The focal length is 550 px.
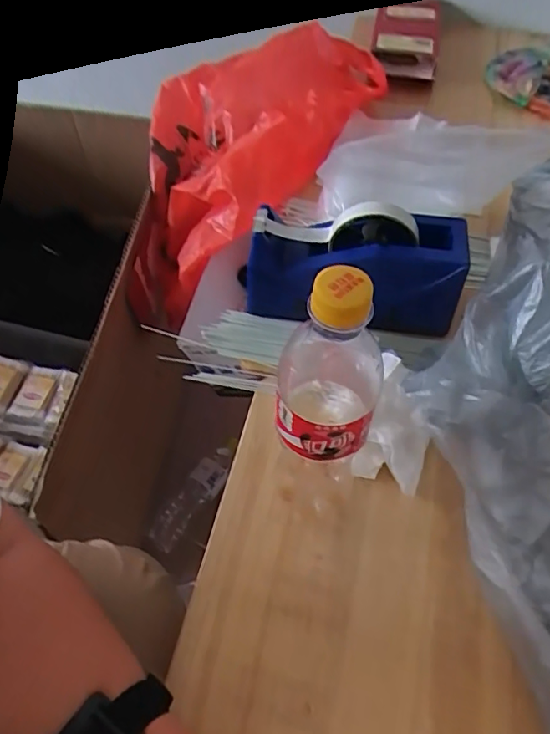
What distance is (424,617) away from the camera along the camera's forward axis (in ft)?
1.33

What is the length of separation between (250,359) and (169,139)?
15.49 inches

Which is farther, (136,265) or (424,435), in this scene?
(136,265)

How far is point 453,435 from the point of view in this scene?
1.346 feet

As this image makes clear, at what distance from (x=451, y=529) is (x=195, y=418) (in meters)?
0.58

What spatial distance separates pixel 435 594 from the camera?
0.42m

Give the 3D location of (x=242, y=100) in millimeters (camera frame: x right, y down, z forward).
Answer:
(-42, -345, 712)

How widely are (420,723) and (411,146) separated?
0.43m

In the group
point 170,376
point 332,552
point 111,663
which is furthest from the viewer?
point 170,376

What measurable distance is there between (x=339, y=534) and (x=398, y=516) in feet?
0.17

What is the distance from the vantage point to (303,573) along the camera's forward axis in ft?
1.41

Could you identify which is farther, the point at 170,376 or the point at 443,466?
the point at 170,376

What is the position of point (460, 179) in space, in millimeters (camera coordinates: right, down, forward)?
(163, -165, 483)

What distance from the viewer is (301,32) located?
0.77 m

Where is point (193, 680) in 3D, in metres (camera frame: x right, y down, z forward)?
(-0.058, 0.222, 0.389)

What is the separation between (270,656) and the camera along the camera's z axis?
39.4cm

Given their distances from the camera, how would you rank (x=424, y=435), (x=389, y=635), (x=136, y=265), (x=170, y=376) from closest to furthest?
(x=389, y=635) → (x=424, y=435) → (x=136, y=265) → (x=170, y=376)

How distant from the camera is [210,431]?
98.2cm

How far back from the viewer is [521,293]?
1.583 feet

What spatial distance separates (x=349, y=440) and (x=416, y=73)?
714mm

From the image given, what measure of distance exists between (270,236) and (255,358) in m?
0.12

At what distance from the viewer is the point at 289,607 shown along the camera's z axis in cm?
41.4

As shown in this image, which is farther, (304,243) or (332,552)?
(304,243)
